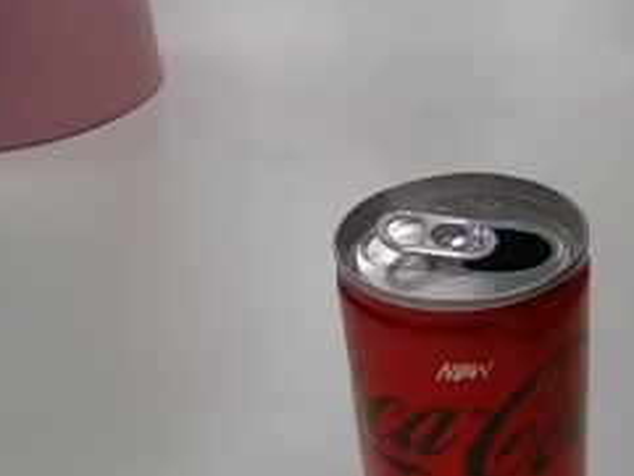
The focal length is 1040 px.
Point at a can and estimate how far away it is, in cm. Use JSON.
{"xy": [474, 416], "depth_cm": 20.6}
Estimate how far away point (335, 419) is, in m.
0.325
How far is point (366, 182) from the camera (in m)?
0.463
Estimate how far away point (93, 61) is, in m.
0.534
